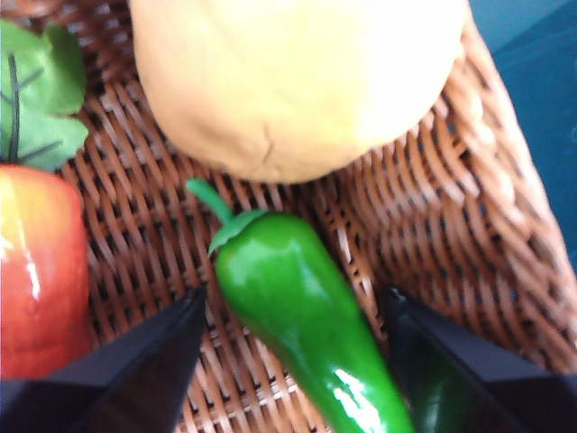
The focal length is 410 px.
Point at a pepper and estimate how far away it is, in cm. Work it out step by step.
Position in the image: (302, 319)
Opposite edges: (255, 334), (345, 279)
Size in the image = sqrt((345 - 255)**2 + (334 - 279)**2) = 105 px
True size ~ 3.1 cm
Distance from the camera = focal length * true size / size in the image = 410 * 3.1 / 105 = 12.1 cm
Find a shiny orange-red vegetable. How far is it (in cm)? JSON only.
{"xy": [36, 271], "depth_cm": 10.7}
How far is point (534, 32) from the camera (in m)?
0.165
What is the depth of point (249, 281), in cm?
11.5
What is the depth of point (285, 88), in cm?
7.9
